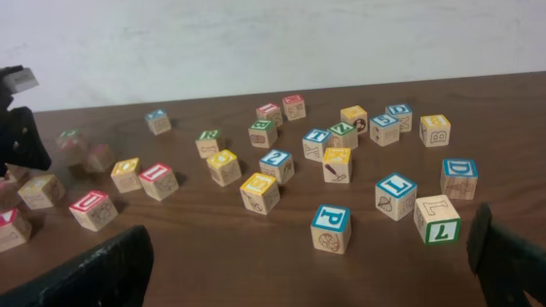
How far is the yellow block seen at (336, 154) beyond where the jaws currently end, along the gripper axis? Answer in cm. -> 25.7 cm
Sideways distance, fingertips to the yellow-faced cube seen at (258, 189)? Answer in cm. -> left by 5.4 cm
Exercise: find the lateral displacement from the fingertips to the yellow block seen at (336, 154). Answer in cm. -> right by 3.1 cm
